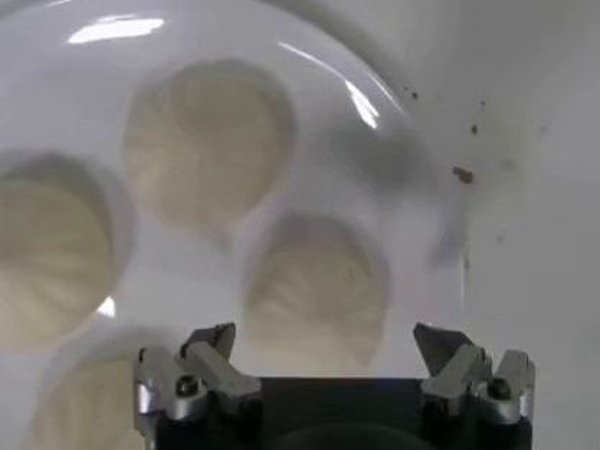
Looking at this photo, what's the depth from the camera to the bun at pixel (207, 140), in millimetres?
260 mm.
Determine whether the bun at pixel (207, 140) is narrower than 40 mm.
No.
